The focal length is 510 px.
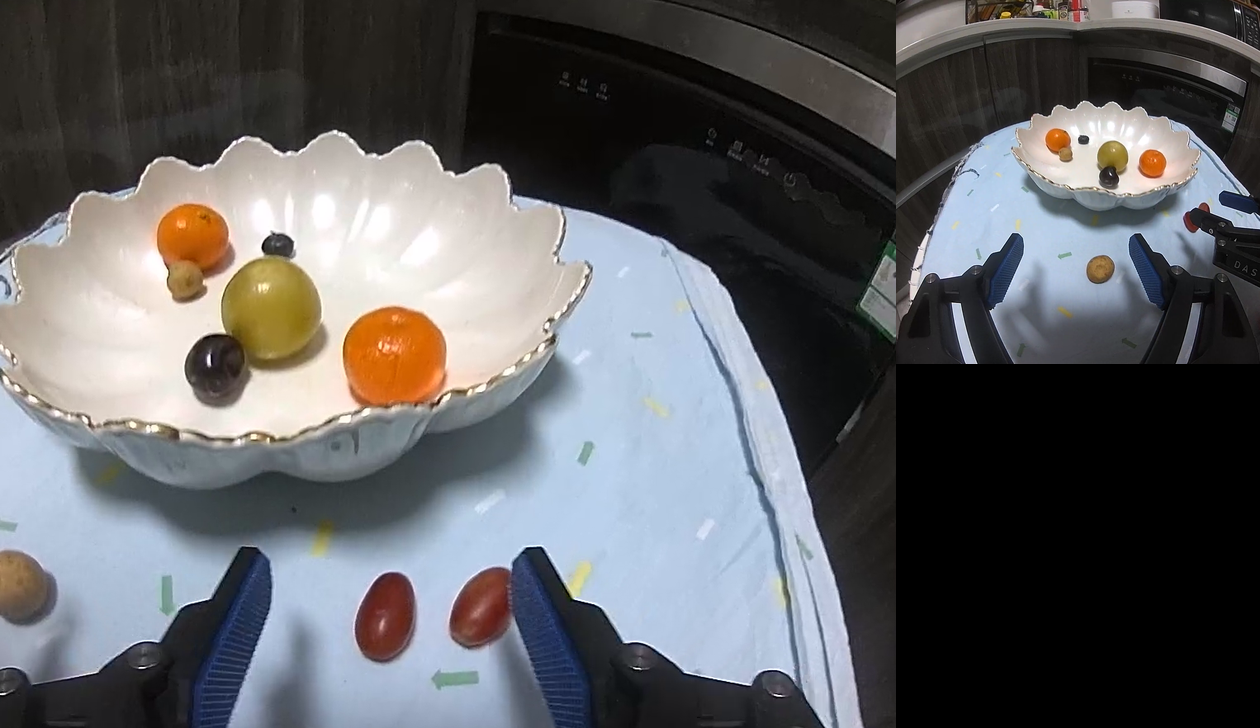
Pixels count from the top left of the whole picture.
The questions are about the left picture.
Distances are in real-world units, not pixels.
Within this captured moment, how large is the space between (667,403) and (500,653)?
161 mm

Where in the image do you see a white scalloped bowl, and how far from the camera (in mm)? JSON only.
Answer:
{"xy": [433, 214], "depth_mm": 309}

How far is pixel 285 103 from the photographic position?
1.803 ft

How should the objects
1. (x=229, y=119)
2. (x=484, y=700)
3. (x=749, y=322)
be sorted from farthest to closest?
1. (x=229, y=119)
2. (x=749, y=322)
3. (x=484, y=700)

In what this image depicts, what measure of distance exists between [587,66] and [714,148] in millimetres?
167

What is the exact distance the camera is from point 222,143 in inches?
21.11

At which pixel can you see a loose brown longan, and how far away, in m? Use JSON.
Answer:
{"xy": [13, 586], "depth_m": 0.114}

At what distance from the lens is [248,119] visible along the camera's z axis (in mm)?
537

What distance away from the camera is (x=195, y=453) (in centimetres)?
12.6

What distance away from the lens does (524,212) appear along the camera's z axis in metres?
0.272

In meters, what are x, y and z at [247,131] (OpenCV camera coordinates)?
(-0.233, -0.292, 0.545)

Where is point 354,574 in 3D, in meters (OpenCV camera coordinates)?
(-0.031, 0.072, 0.165)

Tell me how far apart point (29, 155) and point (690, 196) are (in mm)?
686

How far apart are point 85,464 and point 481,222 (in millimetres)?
243

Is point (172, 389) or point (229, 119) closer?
point (172, 389)

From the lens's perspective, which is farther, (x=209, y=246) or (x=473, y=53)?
(x=473, y=53)

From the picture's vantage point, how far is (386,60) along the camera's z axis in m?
0.582

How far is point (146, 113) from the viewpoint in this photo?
45.8 centimetres

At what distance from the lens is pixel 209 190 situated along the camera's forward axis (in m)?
0.304
